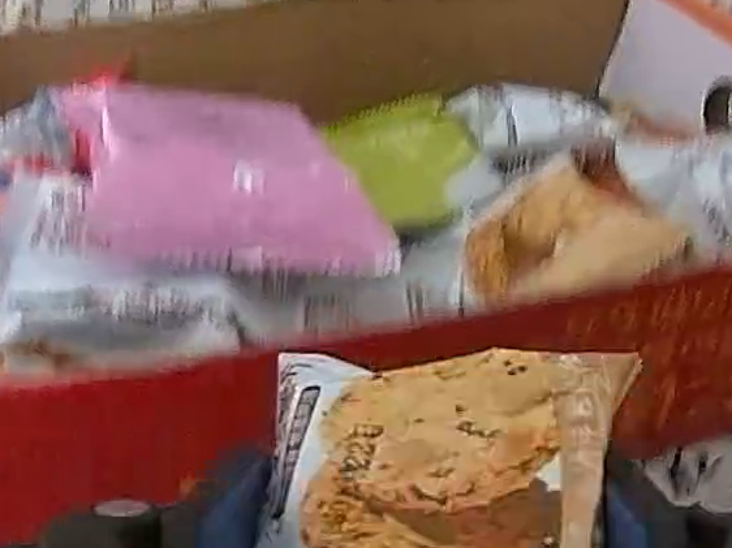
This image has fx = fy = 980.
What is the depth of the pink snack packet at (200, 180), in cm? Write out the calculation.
Physical size ~ 7.0 cm
Edge pixels: (78, 165), (367, 201)
Size in pixels = sqrt((367 - 78)**2 + (201 - 165)**2) = 291 px
Distance = focal length * physical size / size in pixels = 980 * 7.0 / 291 = 23.6 cm
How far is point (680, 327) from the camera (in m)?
0.23
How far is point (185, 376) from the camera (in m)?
0.19
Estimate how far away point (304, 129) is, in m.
0.26
